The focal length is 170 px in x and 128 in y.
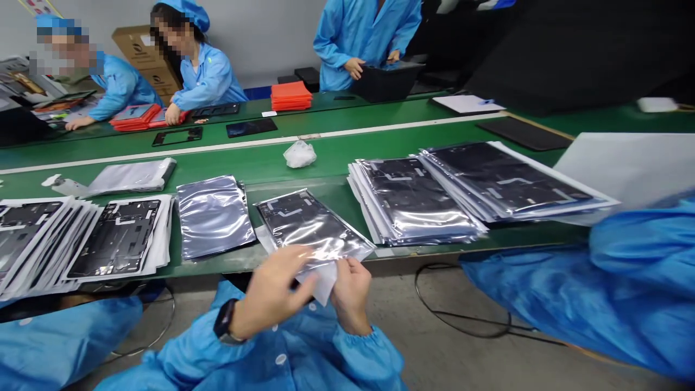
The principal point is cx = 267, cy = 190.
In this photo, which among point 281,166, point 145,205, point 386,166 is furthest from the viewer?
point 281,166

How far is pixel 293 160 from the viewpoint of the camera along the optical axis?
60.7 cm

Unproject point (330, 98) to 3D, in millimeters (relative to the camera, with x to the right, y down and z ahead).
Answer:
(385, -745, 1046)

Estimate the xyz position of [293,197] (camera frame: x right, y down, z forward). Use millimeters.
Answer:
(84, 26, 532)

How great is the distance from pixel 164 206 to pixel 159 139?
64.5cm

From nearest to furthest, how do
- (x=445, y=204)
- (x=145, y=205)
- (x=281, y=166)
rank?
(x=445, y=204) → (x=145, y=205) → (x=281, y=166)

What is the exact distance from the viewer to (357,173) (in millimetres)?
484

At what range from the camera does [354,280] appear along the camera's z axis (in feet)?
0.990

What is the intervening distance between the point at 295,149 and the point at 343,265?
45.1 centimetres

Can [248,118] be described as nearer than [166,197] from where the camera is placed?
No

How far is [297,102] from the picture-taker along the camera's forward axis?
3.053 feet

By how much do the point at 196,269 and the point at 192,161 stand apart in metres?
0.548

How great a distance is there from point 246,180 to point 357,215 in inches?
15.62

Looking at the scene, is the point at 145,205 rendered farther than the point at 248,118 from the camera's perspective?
No

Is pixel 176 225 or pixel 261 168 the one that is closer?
pixel 176 225

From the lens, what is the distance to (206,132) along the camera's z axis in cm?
93.0

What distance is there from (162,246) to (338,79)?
148.0 cm

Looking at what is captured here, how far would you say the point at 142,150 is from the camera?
0.839 m

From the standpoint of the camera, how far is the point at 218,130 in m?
0.922

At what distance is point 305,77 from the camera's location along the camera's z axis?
2294mm

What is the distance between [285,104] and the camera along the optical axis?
3.068ft

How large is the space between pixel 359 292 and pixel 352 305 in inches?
1.12

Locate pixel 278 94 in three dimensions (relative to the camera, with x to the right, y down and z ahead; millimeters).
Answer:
(67, -713, 960)
